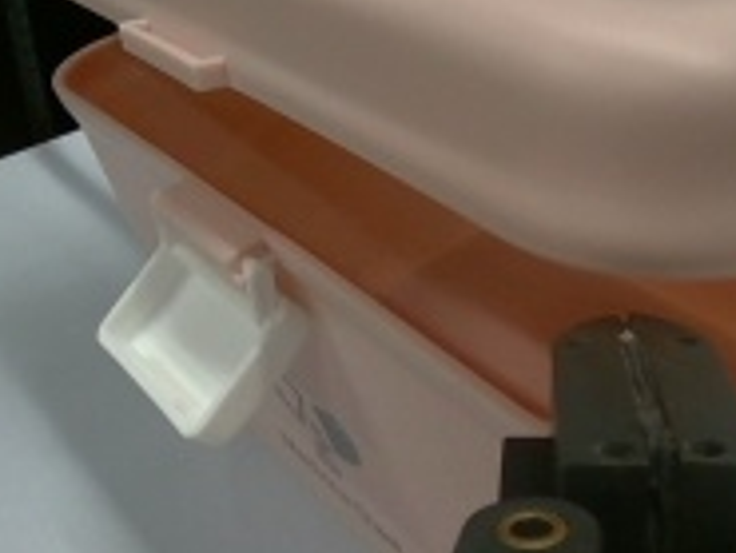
Along the viewing direction, how far away is the point at (340, 117)? Use a full sentence.
Answer: Seen from the camera, the point at (340, 117) lies at a depth of 4.6 inches.
Is the white latch at (196, 336) farther from the camera than the point at (208, 57)? (Y/N)
Answer: Y.
How long would a straight line from the white latch at (196, 336) to the point at (97, 101) be? Reply in plain English.
Answer: Straight-line distance, the white latch at (196, 336) to the point at (97, 101): 3.5 inches.
From the camera's point of view, is the point at (551, 33) more than 4 inches away? (Y/N)
Answer: N.
Which of these two is further from the camera: the point at (97, 101), the point at (622, 57)? Use a full sentence.
Answer: Between the point at (97, 101) and the point at (622, 57), the more distant from the lens is the point at (97, 101).
What's the distance to the point at (495, 188) from the camera position? Use a full sentence.
Answer: From the viewpoint of this photo, the point at (495, 188) is 3.5 inches away.
Tell me how far into the scene the point at (411, 471) sits, measured from the camera. Use a full sentence.
Answer: From where the picture was taken, the point at (411, 471) is about 7.1 inches away.
